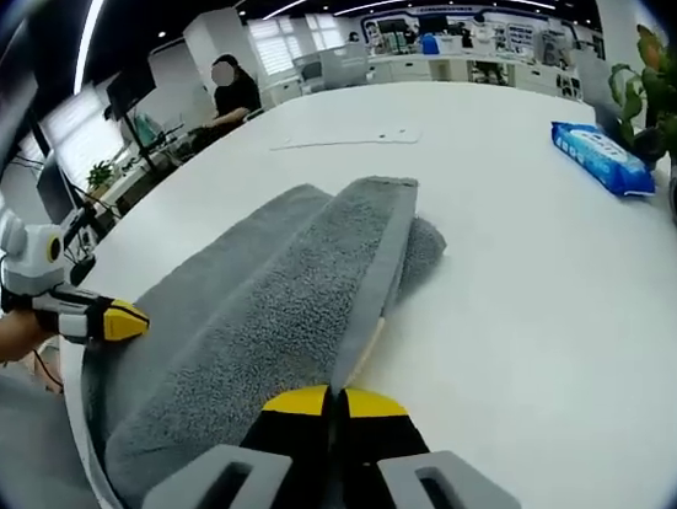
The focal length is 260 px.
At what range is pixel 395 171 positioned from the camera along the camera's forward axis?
0.289m

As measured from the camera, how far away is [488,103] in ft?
1.485

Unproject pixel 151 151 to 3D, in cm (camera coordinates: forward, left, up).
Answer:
(150.7, 142.8, 81.7)

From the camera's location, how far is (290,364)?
0.112 meters

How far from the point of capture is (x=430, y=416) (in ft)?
0.352

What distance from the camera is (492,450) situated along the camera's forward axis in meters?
0.083

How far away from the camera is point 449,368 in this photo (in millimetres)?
123

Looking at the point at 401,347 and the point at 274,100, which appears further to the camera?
the point at 274,100

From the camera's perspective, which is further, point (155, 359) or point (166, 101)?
point (166, 101)

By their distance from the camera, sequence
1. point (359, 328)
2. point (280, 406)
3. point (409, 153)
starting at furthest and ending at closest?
point (409, 153), point (359, 328), point (280, 406)

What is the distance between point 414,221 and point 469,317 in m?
0.075

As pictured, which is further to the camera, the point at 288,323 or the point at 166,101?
the point at 166,101

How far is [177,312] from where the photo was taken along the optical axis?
197 millimetres

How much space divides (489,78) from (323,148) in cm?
542.4

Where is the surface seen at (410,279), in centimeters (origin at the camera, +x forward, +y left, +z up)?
(16.6, -4.8, -1.6)

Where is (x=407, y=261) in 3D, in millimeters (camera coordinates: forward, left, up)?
(163, -44, -4)

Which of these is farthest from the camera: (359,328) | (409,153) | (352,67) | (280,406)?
(352,67)

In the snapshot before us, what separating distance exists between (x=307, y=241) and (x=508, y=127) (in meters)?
0.411

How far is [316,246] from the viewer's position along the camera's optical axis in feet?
0.519

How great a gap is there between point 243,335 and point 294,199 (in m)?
0.184

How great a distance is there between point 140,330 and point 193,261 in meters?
0.094

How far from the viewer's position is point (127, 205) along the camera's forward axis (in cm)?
163.1

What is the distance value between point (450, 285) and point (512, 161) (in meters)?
0.217
